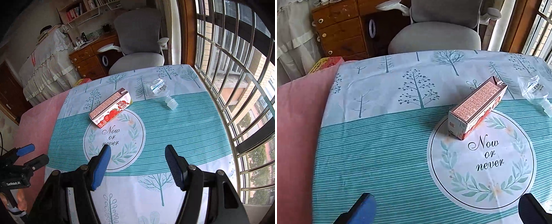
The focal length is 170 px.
Given the point at (504, 150) and the grey chair near (443, 7), the farther one from the lens is the grey chair near (443, 7).
The camera is separated from the table near (390, 158) by 28 centimeters.
Looking through the camera, the point at (502, 196) is about 22 centimeters away.
Comparing how far the point at (327, 187) and the point at (512, 31) are from the camera, the farther is the point at (512, 31).
